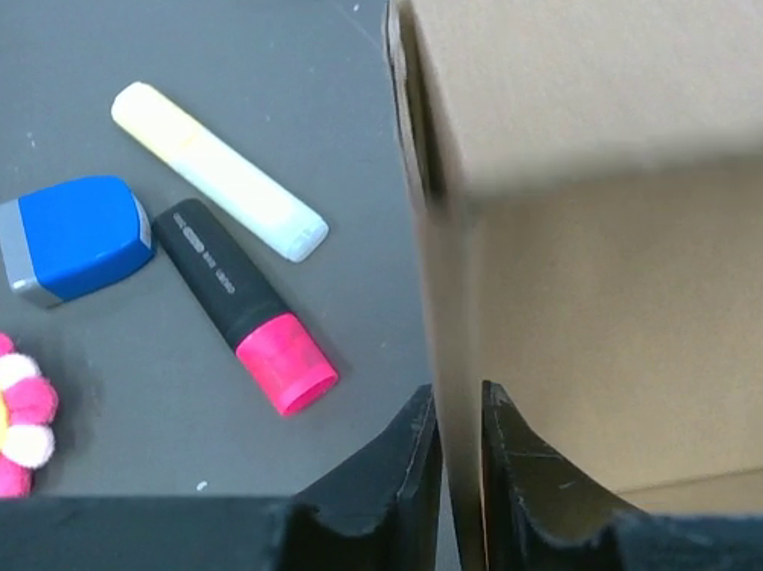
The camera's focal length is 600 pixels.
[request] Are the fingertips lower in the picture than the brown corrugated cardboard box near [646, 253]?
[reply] Yes
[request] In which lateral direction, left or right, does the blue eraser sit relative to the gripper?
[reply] Left
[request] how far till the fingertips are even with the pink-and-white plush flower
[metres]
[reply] Around 0.031m
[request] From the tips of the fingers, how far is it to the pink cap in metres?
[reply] Around 0.096m
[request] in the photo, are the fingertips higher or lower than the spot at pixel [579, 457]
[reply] Higher
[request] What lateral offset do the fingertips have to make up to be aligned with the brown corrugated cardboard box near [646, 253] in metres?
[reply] 0.051m to the right
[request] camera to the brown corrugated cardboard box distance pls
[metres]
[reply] Around 0.164m
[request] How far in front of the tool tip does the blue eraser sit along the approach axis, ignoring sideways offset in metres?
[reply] Around 0.094m
